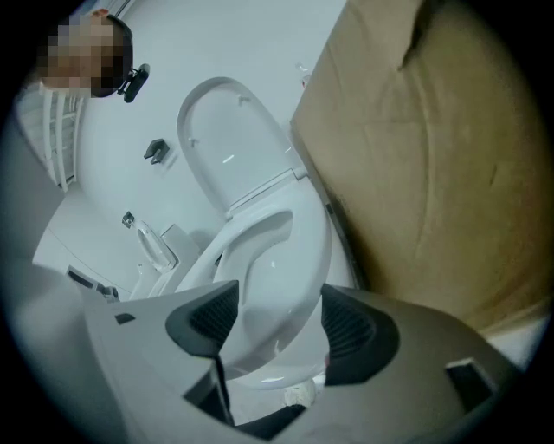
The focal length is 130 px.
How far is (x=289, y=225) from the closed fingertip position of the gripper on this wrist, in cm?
31.8

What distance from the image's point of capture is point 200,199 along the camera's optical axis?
86.7cm

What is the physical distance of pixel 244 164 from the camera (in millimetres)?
463

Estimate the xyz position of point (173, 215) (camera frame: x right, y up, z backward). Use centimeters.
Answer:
(-91.8, 3.0, -96.3)

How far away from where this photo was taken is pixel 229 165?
1.535 ft

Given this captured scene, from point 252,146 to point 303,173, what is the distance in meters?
0.211

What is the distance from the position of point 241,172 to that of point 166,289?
852 mm

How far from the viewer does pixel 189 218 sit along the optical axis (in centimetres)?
96.8

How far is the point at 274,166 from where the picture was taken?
45.7cm

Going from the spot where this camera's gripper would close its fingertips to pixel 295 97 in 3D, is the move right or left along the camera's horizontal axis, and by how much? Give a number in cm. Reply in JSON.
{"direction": "right", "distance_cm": 8.9}

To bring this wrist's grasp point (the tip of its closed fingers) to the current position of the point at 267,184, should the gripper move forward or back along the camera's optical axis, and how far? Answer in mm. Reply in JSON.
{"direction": "forward", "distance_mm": 365}

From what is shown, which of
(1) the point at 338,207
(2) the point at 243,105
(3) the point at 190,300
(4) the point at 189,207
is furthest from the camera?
(4) the point at 189,207

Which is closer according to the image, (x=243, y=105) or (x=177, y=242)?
(x=243, y=105)

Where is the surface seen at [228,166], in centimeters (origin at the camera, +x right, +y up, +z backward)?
(-19.6, 20.6, -47.0)

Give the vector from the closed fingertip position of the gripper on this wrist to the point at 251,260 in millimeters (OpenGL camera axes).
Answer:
(-88, -95, -338)

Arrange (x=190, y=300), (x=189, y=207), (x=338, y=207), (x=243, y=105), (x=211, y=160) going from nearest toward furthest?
1. (x=190, y=300)
2. (x=338, y=207)
3. (x=243, y=105)
4. (x=211, y=160)
5. (x=189, y=207)

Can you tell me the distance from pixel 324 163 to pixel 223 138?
0.395 meters

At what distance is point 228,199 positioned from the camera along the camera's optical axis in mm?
524

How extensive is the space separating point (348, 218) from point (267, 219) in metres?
0.228

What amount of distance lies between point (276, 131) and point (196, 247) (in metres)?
0.991

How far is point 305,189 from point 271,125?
0.257 metres

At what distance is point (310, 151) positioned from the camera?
1.073ft

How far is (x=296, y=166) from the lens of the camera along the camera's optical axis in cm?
43.1

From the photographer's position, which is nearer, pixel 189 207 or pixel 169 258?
pixel 169 258

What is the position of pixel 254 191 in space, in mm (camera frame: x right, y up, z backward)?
(-95, 108, -495)

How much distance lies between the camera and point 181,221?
0.995 meters

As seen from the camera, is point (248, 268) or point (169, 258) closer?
point (248, 268)
